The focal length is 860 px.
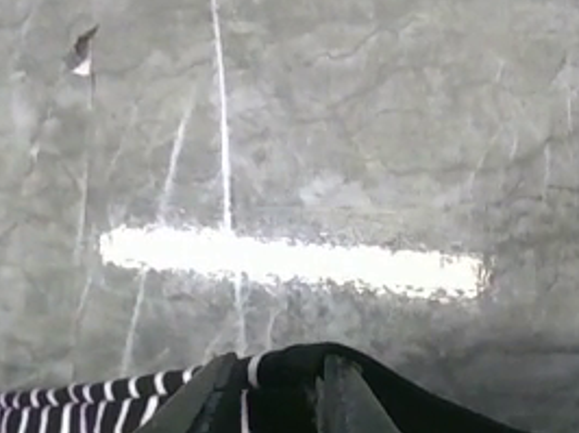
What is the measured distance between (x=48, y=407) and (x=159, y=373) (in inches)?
1.52

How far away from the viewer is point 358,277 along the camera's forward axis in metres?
0.23

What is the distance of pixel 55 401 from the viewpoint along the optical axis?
0.26 meters

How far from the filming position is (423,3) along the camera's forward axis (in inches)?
8.78

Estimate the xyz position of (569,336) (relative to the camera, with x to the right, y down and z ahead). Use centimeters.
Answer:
(6.8, 2.9, 20.4)

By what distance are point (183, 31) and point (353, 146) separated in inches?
2.44

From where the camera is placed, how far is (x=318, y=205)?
9.09 inches

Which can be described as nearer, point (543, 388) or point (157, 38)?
point (543, 388)

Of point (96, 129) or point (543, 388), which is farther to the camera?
point (96, 129)

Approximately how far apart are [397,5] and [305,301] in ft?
0.27

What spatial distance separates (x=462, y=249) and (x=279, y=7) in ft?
0.27

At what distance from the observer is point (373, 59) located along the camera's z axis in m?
0.23

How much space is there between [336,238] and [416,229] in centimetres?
2.2

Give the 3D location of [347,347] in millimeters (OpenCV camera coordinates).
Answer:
(15, 34, 223)

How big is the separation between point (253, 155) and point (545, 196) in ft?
0.26

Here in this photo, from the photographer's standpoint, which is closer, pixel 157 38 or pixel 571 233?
pixel 571 233

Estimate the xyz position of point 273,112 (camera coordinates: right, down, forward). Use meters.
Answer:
(-0.004, -0.028, 0.237)

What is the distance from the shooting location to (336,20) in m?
0.23

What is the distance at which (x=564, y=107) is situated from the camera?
208 mm

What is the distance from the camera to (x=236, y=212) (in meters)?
0.24

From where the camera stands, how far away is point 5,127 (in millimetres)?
272
